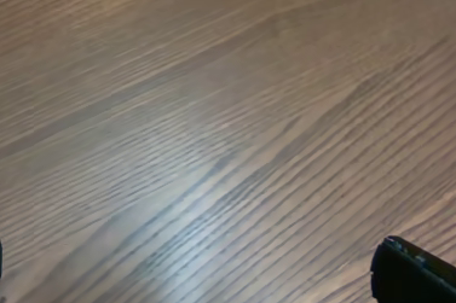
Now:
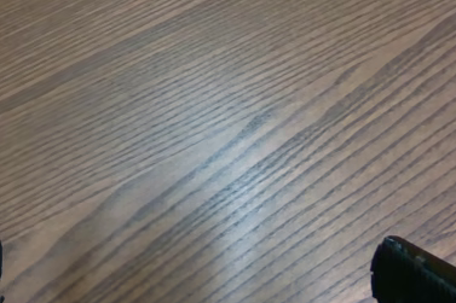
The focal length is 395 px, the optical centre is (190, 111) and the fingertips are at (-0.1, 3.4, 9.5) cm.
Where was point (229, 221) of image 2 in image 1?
[202, 245]
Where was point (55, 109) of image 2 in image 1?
[52, 153]
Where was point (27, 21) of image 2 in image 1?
[28, 77]
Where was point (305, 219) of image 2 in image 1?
[263, 241]
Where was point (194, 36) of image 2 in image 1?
[170, 92]
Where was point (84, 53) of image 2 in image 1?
[78, 105]
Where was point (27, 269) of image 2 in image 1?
[29, 292]
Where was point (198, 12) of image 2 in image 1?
[173, 73]
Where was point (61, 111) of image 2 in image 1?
[58, 155]
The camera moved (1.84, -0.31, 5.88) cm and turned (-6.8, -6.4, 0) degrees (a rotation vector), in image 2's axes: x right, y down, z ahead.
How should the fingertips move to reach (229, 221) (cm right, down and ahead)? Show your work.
Match in image 1: (202, 245)
Lens distortion: small
With the camera's turn undone = (202, 245) rotated by (6.8, 6.4, 0) degrees = (245, 195)
Disparity in y = 195 − 221 = -26 px
Pixels from centre = 195 − 111 = 84 px
Depth = (focal length × move down − pixels from centre × move ahead) / disparity = (395 × (-0.31) − 84 × 5.88) / (-26) = (-122.45 − 493.92) / (-26) = -616.37 / (-26) = 23.7 cm
Right of the camera = (x − centre x) × depth / focal length = (229 − 190) × 23.7 / 395 = 2.3 cm
Down from the camera = (y − centre y) × depth / focal length = (221 − 111) × 23.7 / 395 = 6.6 cm
Offset = (right, down, depth) − fingertips = (2.3, 6.6, 23.7) − (-0.1, 3.4, 9.5) = (2.4, 3.2, 14.2) cm
Between the fingers? no
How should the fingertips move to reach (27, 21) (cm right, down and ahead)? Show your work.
Match in image 1: (28, 77)
Lens distortion: small
With the camera's turn undone = (28, 77) rotated by (6.8, 6.4, 0) degrees = (75, 31)
Disparity in x = 75 − 27 = 48 px
Pixels from centre = 75 − 190 = -115 px
Depth = (focal length × move right − pixels from centre × move ahead) / disparity = (395 × 1.84 − (-115) × 5.88) / 48 = (726.8 − (-676.2)) / 48 = 1403 / 48 = 29.2 cm
Right of the camera ≈ -12.2 cm
Down from the camera ≈ -6.8 cm
Offset = (right, down, depth) − fingertips = (-12.2, -6.8, 29.2) − (-0.1, 3.4, 9.5) = (-12.1, -10.2, 19.7) cm
Between the fingers? no
